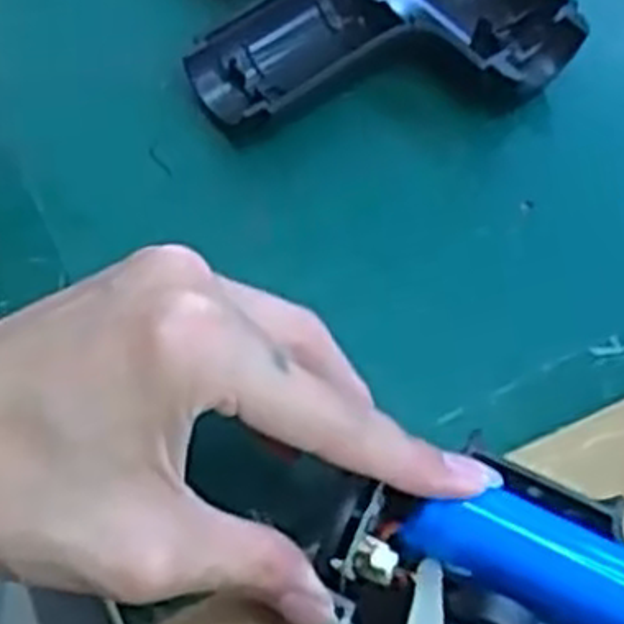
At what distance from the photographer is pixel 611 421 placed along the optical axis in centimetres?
35.7

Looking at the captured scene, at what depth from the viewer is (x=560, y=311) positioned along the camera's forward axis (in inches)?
14.89

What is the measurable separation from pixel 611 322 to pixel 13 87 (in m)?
0.229

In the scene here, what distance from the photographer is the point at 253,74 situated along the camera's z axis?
40.4 centimetres

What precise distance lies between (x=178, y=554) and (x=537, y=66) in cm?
23.4

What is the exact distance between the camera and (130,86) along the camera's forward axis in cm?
41.2

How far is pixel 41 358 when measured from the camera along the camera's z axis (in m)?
0.256

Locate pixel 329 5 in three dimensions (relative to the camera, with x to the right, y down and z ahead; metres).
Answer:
(0.007, -0.115, 0.419)

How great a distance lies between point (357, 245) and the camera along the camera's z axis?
0.391 metres

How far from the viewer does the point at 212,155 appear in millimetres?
398

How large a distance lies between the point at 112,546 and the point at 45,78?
0.219 meters

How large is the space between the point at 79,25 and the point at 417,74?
13.2 cm

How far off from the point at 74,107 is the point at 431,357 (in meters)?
0.159

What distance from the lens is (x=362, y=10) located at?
1.392 feet

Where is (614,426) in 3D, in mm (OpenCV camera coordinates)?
(90, 33, 357)

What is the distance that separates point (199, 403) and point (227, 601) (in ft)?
0.279

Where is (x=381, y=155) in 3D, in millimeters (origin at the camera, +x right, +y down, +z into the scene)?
(25, -56, 405)

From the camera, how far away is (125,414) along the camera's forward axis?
25.1 cm
